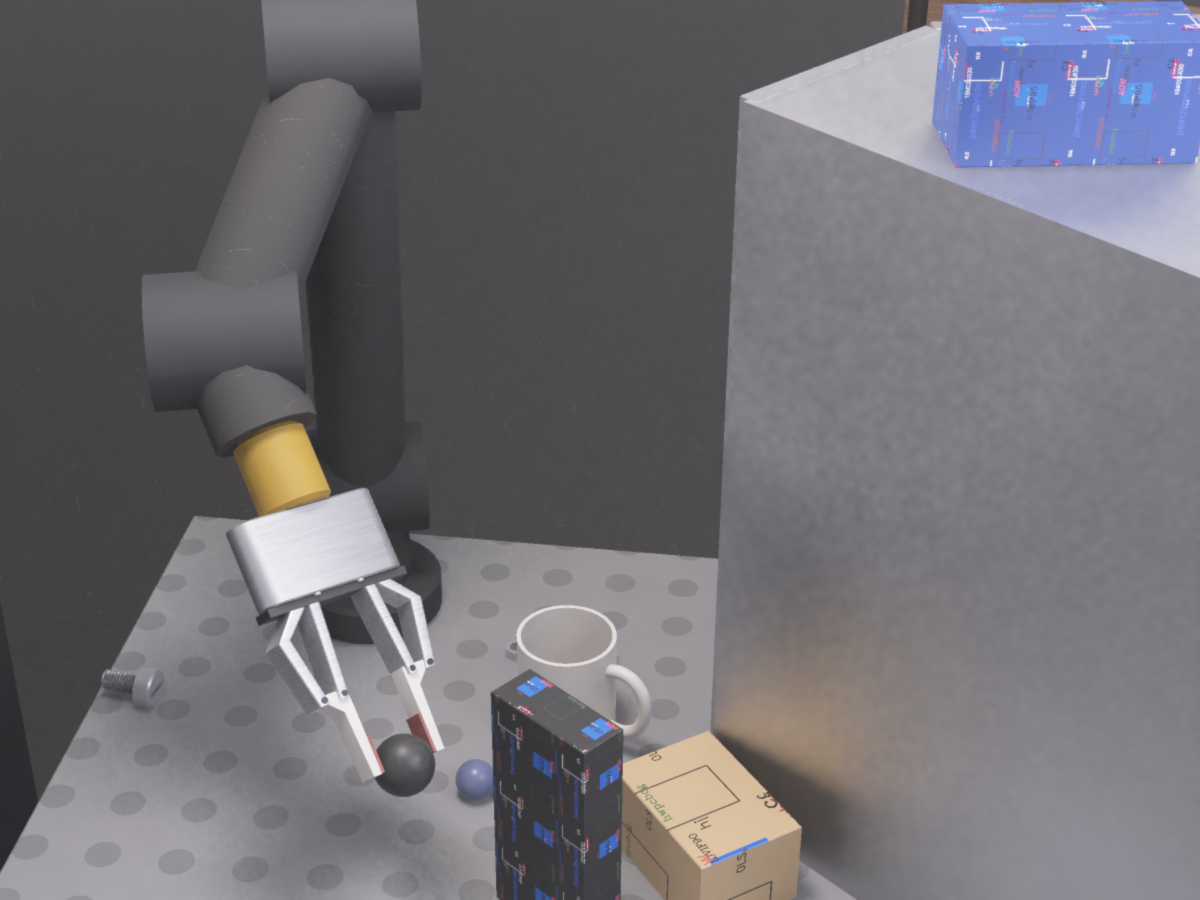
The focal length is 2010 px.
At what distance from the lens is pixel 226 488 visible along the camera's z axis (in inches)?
127.19

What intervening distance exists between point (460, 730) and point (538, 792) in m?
0.255

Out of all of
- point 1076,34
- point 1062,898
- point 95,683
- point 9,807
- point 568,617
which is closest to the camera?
point 1076,34

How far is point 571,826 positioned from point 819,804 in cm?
19.8

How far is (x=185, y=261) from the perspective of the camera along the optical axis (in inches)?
154.01

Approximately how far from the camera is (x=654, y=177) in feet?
13.975

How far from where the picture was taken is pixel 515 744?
1311mm

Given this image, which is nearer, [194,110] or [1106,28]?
[1106,28]

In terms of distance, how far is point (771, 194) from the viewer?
1.212 meters

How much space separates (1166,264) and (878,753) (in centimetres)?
44.1

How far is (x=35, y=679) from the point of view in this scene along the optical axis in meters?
2.814

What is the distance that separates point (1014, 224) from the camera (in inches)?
42.64

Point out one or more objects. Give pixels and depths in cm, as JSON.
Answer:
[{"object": "box", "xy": [1068, 84], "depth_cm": 109.7}]

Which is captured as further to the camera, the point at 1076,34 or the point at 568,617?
the point at 568,617

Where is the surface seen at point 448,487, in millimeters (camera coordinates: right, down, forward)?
(-245, 61, 3238)

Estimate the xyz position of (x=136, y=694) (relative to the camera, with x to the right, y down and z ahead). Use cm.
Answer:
(-36.1, 19.1, 156.4)

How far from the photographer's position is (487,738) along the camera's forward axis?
155.1 cm

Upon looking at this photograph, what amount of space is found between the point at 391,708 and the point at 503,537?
5.049 feet
